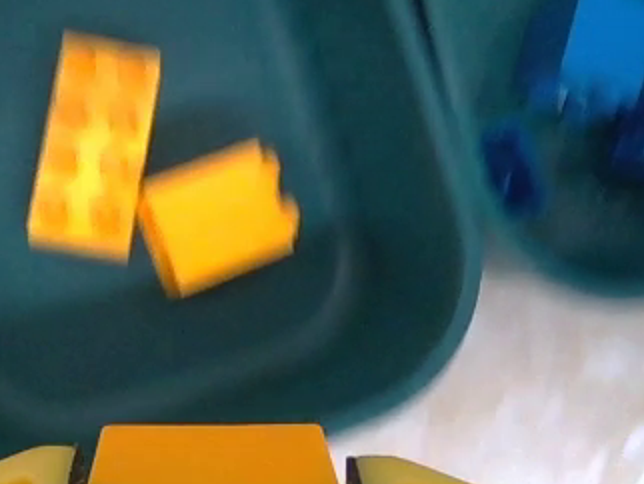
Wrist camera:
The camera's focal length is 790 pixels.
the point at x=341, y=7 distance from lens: 10 in
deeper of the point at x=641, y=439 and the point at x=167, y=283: the point at x=641, y=439
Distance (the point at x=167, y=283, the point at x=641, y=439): 7 in
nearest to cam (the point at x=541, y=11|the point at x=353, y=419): the point at x=353, y=419
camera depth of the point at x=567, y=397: 12 in
